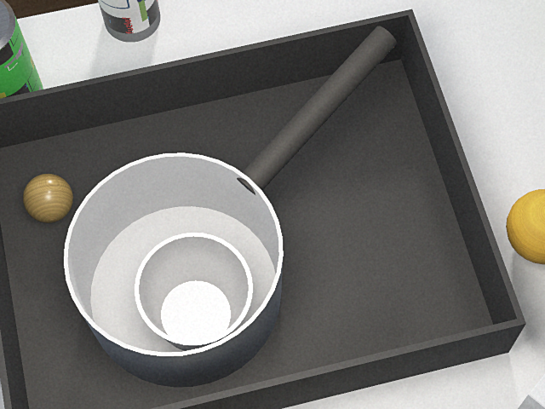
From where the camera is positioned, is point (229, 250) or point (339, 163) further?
point (339, 163)

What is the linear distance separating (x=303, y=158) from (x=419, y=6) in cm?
20.1

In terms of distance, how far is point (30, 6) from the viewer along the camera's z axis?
157.1 cm

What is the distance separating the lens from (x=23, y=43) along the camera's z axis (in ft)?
3.094

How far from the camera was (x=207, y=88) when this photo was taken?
99.2 cm

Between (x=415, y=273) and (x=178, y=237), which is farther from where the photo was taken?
(x=415, y=273)

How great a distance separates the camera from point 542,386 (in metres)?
0.798

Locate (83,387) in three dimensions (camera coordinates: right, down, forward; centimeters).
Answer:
(-15.5, 15.0, 90.2)

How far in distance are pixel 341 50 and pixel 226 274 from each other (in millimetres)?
242

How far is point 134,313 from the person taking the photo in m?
0.924

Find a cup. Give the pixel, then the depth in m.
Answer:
(193, 290), 0.916 m

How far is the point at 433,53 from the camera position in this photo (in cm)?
103.5

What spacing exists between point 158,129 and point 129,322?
18.7 cm

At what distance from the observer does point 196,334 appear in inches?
35.53

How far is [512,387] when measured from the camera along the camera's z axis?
89.9cm

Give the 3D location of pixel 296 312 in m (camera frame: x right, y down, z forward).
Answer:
(0.021, 0.091, 0.926)

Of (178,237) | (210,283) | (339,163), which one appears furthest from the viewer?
(339,163)

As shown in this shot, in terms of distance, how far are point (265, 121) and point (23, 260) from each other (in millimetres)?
249
